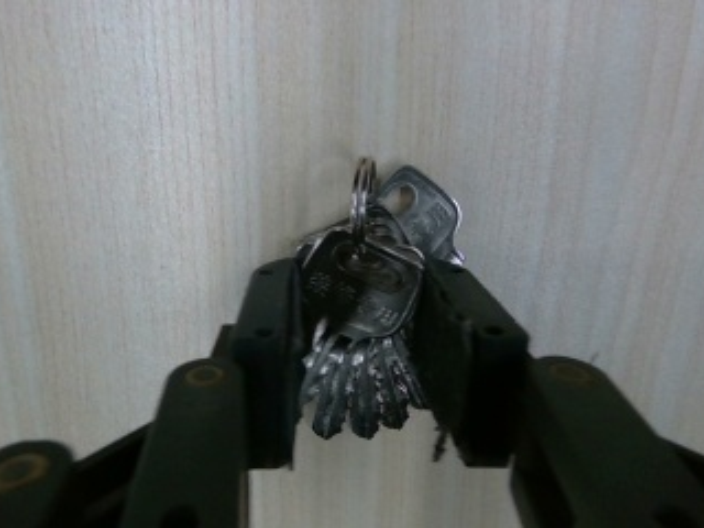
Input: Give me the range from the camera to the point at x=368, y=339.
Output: Somewhere near 93 millimetres.
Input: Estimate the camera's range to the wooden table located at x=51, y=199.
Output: I'd say 98 millimetres.
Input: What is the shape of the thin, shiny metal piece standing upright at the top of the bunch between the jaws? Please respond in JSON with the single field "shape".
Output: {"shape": "ring"}
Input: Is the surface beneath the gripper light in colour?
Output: Yes, the surface beneath the gripper is light in colour.
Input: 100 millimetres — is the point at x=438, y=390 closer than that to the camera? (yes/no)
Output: Yes.
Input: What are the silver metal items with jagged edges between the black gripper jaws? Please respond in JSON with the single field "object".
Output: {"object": "keys"}
